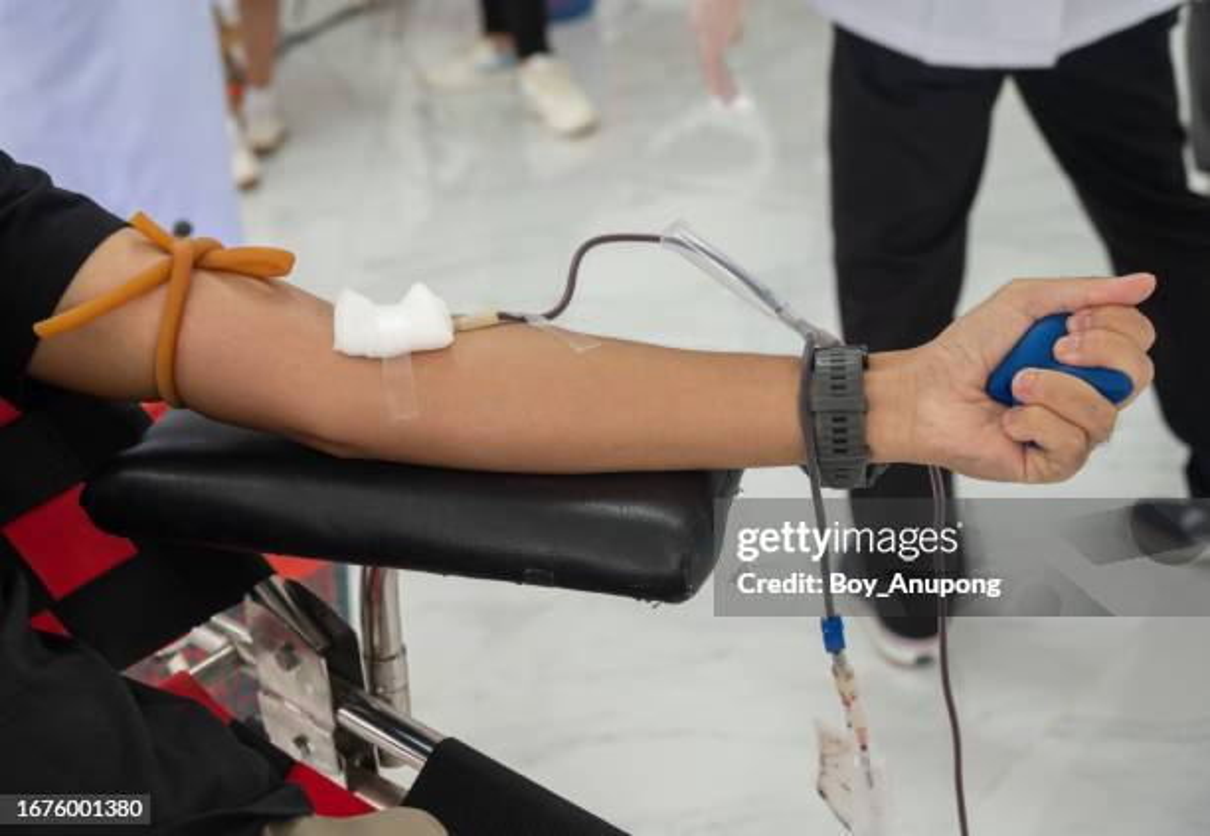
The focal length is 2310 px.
[request] camera to the blue squeeze ball at x=1044, y=360 distance pls
(Unit: millimeters) Roughly is fine.
[reply] 1083 mm
[request] Distance, the black digital watch at x=837, y=416 to the transparent medical tubing at x=740, y=281, in millimeters? Roughly is fine.
[reply] 96 mm
[request] Let me know the depth of the transparent medical tubing at x=740, y=281. (Unit: millimeters) Roughly is fine.
[reply] 1159 mm
